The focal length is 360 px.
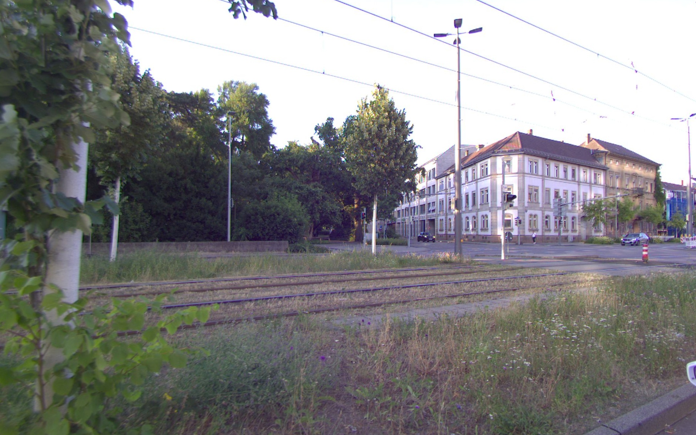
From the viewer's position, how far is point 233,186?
28.0 metres

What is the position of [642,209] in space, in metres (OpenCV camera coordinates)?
(51.36, -1.38, 63.03)

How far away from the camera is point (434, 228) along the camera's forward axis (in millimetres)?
74980

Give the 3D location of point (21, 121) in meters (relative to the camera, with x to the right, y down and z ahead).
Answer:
(-1.66, -0.47, 1.87)

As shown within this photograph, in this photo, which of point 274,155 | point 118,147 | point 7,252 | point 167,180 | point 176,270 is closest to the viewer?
point 7,252

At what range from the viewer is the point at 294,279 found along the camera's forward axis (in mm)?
9458

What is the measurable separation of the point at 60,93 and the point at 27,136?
40cm

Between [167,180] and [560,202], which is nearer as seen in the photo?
[167,180]

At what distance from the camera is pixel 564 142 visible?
2453 inches

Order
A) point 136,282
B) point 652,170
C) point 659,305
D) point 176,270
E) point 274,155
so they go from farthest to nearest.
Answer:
point 652,170
point 274,155
point 176,270
point 136,282
point 659,305

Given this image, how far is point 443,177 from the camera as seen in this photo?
69.9 meters

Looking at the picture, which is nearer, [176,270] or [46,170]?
[46,170]

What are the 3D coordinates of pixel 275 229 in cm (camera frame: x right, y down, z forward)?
(-527, 87, 2646)

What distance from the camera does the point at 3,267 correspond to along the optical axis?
1.86 metres

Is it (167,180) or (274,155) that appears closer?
(167,180)

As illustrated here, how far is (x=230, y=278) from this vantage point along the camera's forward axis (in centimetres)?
956

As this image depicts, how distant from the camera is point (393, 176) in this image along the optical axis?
16.2 metres

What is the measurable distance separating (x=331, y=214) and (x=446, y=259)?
26954 millimetres

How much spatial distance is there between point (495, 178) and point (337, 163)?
74.9 ft

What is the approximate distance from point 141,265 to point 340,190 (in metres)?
49.0

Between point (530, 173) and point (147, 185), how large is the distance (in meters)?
47.5

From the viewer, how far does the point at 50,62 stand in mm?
2046

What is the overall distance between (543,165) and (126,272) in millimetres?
56780
